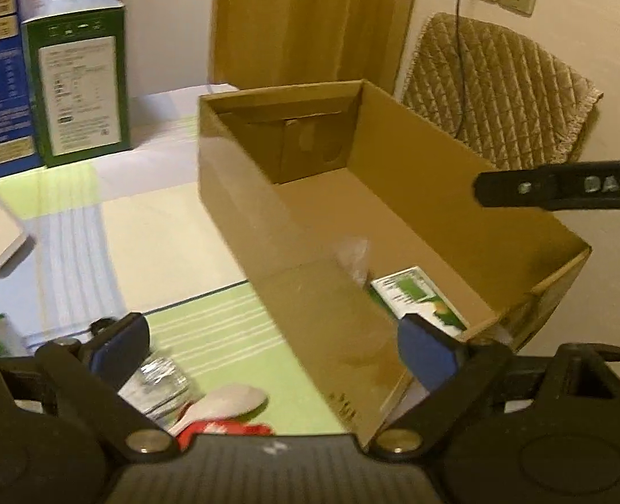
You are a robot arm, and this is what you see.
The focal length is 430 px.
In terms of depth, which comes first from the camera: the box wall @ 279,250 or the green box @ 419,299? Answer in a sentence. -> In the comparison between the box wall @ 279,250 and the green box @ 419,299, the closer to the camera is the box wall.
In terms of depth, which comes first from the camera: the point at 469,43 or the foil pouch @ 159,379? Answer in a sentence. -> In the comparison between the point at 469,43 and the foil pouch @ 159,379, the closer to the camera is the foil pouch @ 159,379.
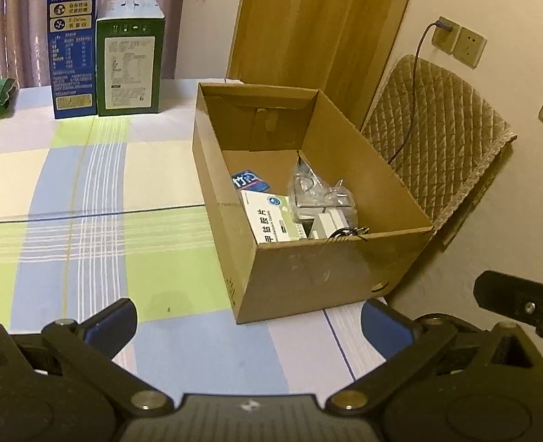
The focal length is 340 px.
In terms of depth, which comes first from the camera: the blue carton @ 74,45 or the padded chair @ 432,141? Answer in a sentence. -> In the comparison between the blue carton @ 74,45 and the padded chair @ 432,141, the closer to the camera is the blue carton.
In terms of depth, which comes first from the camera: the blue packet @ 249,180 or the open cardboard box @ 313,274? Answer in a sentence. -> In the comparison between the blue packet @ 249,180 and the open cardboard box @ 313,274, the closer to the camera is the open cardboard box.
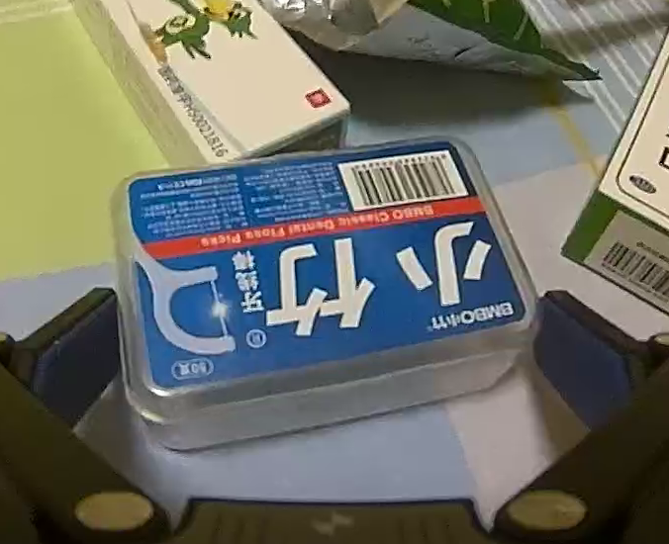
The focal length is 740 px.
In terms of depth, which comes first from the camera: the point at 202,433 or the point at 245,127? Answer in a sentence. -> In the comparison between the point at 202,433 and the point at 245,127, the closer to the camera is the point at 202,433.
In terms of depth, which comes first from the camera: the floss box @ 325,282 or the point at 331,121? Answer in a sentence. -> In the comparison between the floss box @ 325,282 and the point at 331,121, the closer to the camera is the floss box @ 325,282.
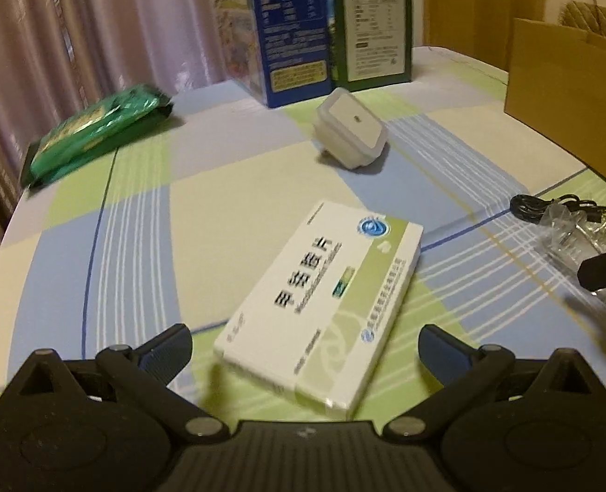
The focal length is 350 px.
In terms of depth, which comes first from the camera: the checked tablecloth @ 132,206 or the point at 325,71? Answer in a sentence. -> In the comparison between the checked tablecloth @ 132,206 and the point at 325,71, the closer to the camera is the checked tablecloth @ 132,206.
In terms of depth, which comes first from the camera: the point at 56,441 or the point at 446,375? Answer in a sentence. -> In the comparison between the point at 56,441 and the point at 446,375, the closer to the camera is the point at 56,441.
